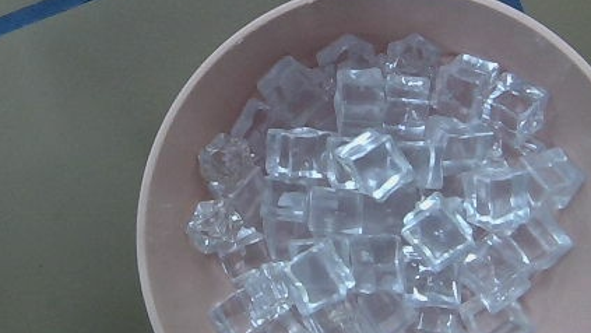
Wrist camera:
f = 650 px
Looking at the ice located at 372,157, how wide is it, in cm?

2.2

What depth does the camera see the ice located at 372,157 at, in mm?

263

